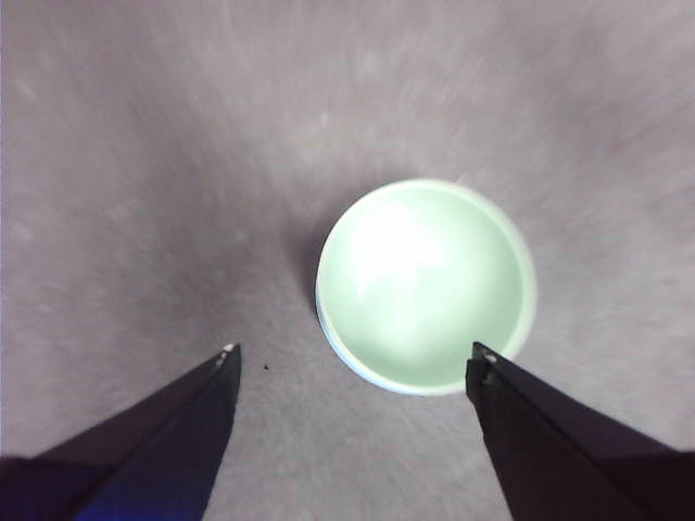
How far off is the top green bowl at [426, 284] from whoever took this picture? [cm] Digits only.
39.5
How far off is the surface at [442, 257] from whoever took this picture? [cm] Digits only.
39.3
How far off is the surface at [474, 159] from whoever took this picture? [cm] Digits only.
44.7
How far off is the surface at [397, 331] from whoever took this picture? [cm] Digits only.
38.0
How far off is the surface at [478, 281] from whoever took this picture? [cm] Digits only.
37.1
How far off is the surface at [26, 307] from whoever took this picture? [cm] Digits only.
36.5
